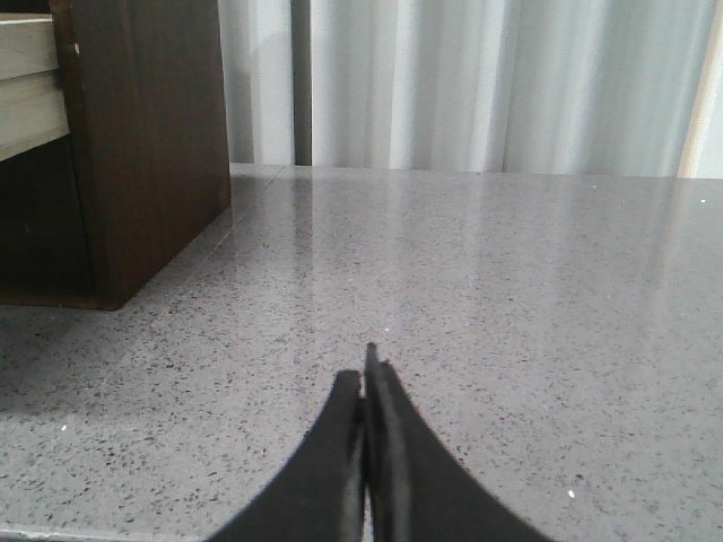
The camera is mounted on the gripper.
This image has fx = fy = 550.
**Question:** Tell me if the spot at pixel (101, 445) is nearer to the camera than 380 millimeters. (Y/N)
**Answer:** Y

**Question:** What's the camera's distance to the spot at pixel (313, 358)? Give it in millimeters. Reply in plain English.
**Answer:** 317 millimeters or so.

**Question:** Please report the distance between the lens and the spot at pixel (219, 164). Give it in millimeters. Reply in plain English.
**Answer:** It's roughly 545 millimeters from the lens.

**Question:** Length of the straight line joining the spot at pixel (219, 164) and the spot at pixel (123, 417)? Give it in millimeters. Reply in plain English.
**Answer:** Straight line: 326 millimeters.

